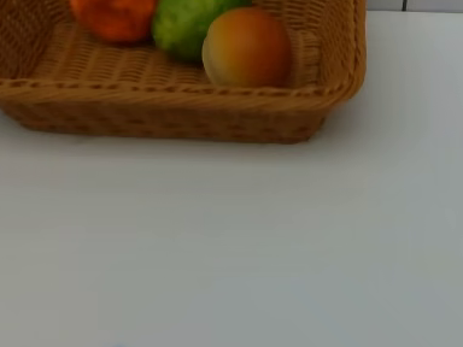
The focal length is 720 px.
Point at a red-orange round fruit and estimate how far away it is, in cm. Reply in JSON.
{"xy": [248, 47], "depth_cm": 52.8}
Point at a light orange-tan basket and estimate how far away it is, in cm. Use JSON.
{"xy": [147, 111], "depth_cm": 51.9}
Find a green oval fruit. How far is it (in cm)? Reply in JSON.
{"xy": [195, 13], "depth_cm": 56.4}
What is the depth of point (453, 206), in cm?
51.4
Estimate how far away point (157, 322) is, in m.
0.45
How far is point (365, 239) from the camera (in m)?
0.49
